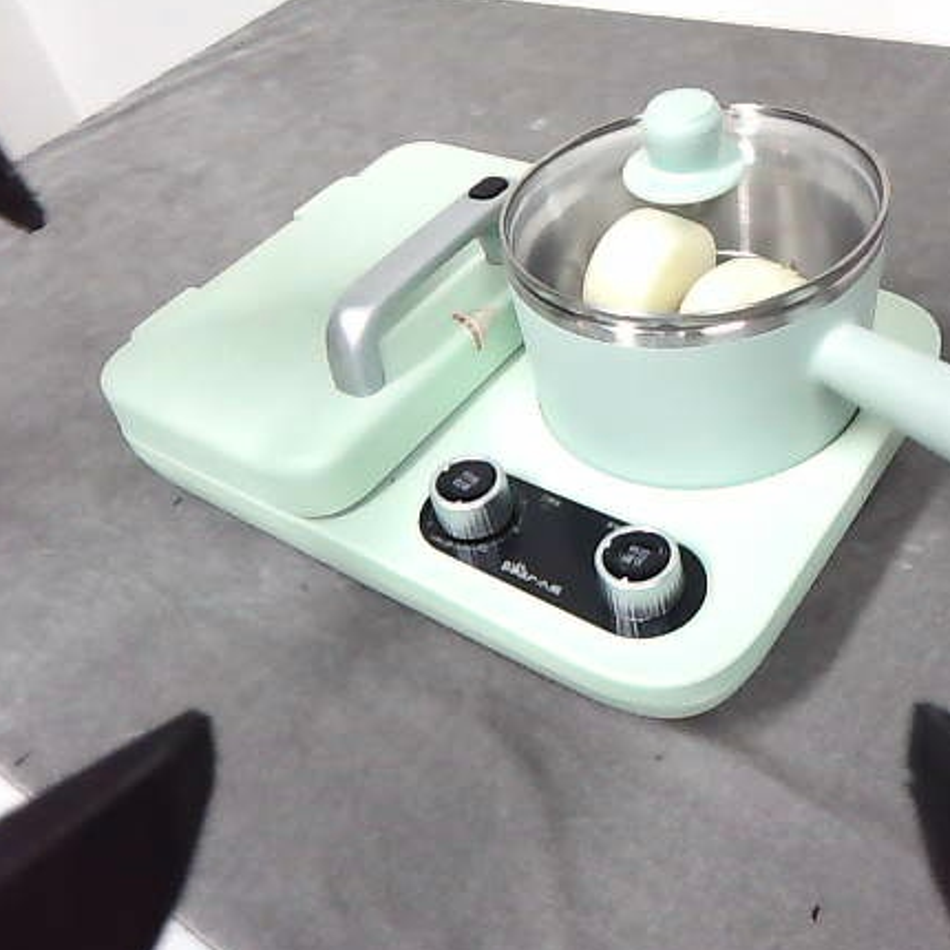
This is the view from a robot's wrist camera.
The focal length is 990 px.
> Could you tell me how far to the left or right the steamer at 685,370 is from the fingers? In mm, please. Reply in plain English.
It comes to 47 mm right.
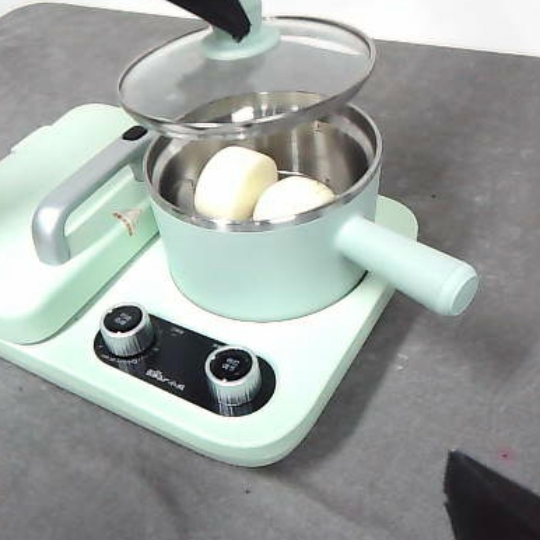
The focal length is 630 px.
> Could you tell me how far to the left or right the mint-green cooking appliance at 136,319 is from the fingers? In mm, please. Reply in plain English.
It comes to 54 mm left.
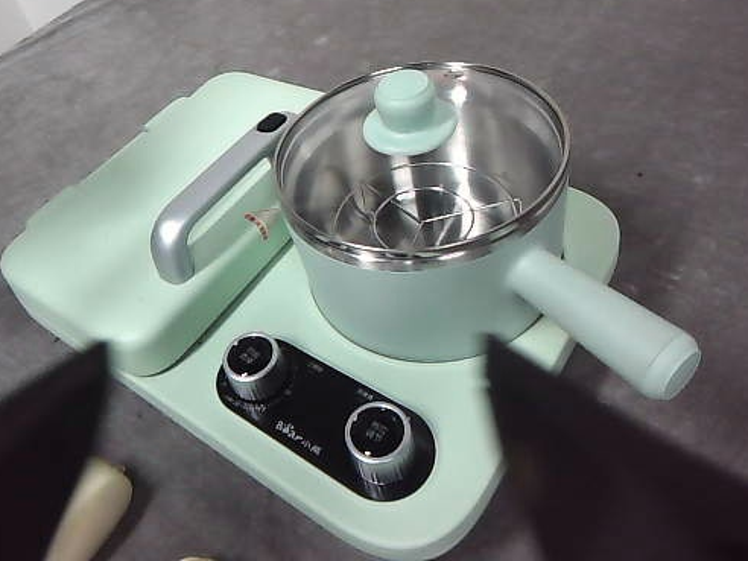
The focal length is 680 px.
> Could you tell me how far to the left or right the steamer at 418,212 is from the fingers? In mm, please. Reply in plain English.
It comes to 70 mm right.
